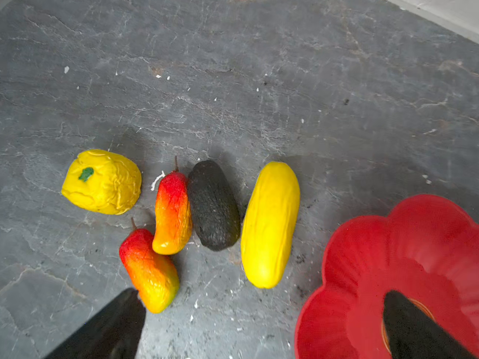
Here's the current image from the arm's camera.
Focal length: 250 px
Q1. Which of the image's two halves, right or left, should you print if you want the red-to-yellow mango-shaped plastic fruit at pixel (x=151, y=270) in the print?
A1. left

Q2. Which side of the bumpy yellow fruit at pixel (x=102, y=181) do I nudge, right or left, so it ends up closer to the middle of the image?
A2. left

